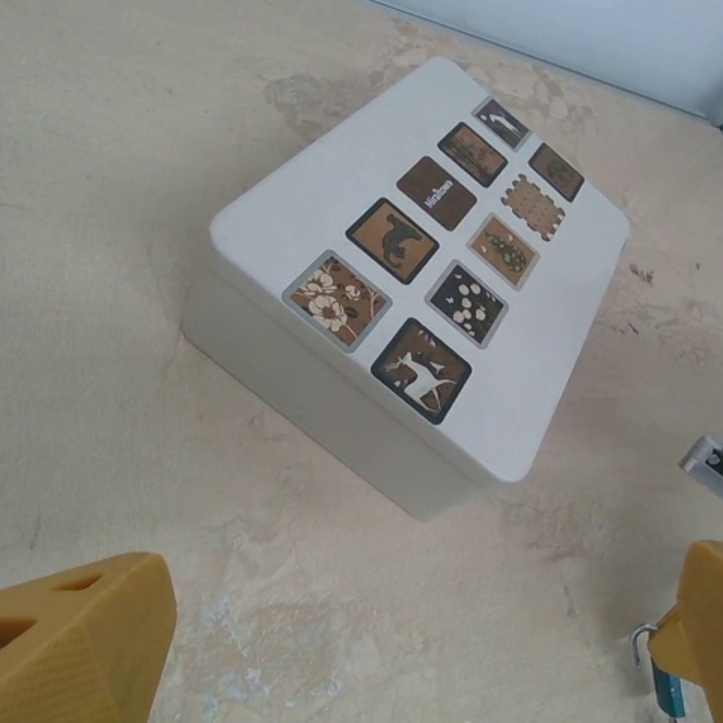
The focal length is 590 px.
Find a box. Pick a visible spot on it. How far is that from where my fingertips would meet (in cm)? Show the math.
Where the fingertips would meet: pixel (420, 572), depth ≈ 9.4 cm
Box: pixel (422, 288), depth ≈ 28.6 cm
Forward = object depth - fingertip depth = 28.6 - 9.4 = 19.2 cm
Right of the fingertips ≈ 0.3 cm
Down from the fingertips ≈ -6.8 cm
Distance = √(forward² + right² + down²) = √(19.2² + 0.3² + (-6.8)²) = 20.4 cm
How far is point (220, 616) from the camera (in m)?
0.257
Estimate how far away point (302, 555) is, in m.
0.286
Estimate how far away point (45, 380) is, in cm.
26.7
